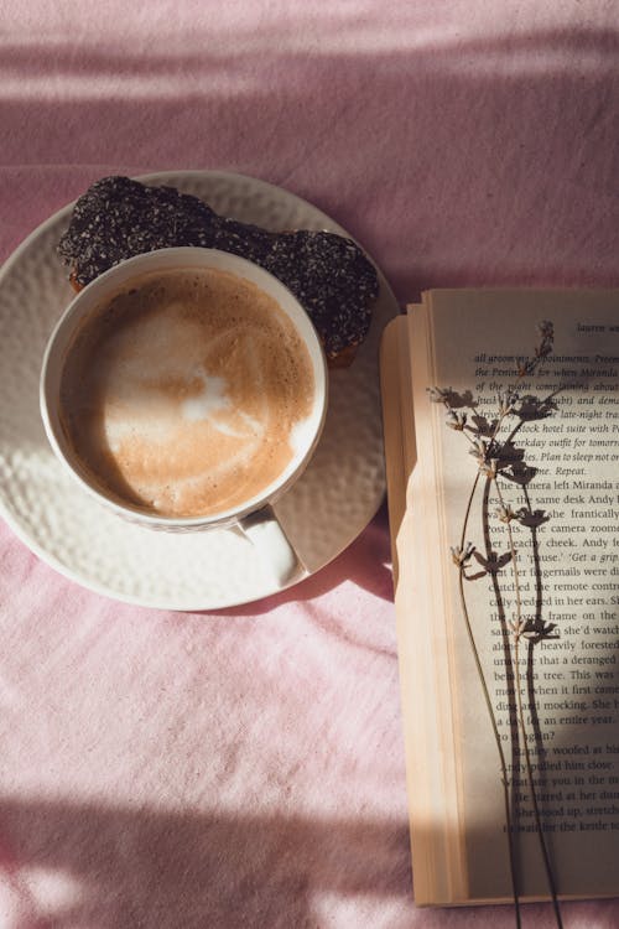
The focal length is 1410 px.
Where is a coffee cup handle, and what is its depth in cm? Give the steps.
Location: (272, 545)
Opposite edges: (250, 513), (295, 579)
Apparent size = √((295 − 250)² + (579 − 513)²) = 80 px
Actual size ≈ 2.4 cm
Depth = focal length × actual size ÷ apparent size = 1410 × 2.4 ÷ 80 = 42.3 cm
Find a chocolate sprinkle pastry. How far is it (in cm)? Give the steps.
Location: (197, 224)
Opposite edges: (73, 209), (375, 294)
Apparent size = √((375 − 73)² + (294 − 209)²) = 314 px
Actual size ≈ 10.2 cm
Depth = focal length × actual size ÷ apparent size = 1410 × 10.2 ÷ 314 = 45.8 cm
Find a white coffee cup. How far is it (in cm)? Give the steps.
Location: (243, 510)
Opposite edges: (107, 273), (300, 575)
Apparent size = √((300 − 107)² + (575 − 273)²) = 358 px
Actual size ≈ 11.2 cm
Depth = focal length × actual size ÷ apparent size = 1410 × 11.2 ÷ 358 = 44.1 cm
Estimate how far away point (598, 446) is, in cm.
46.7
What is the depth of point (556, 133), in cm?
52.6
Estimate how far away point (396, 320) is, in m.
0.470
